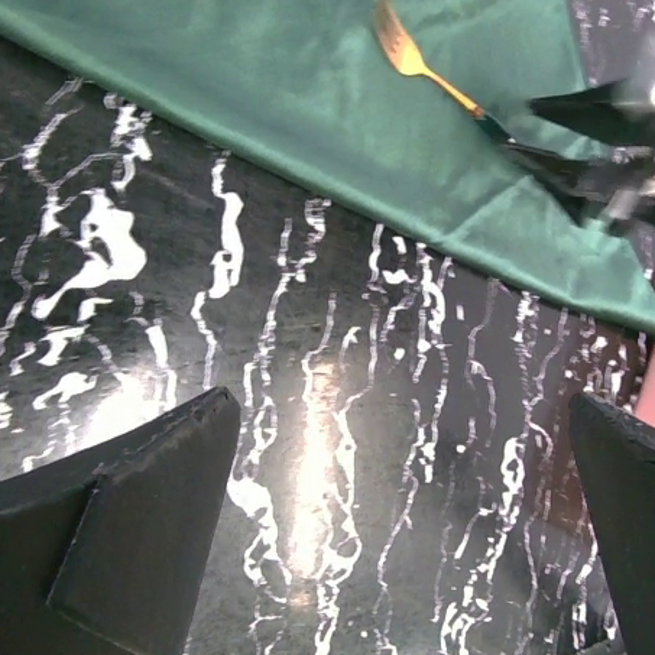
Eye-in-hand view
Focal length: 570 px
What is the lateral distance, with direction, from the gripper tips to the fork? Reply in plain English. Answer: Just about 0.008 m to the left.
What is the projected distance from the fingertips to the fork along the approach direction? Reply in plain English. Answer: The fork: 0.268 m.
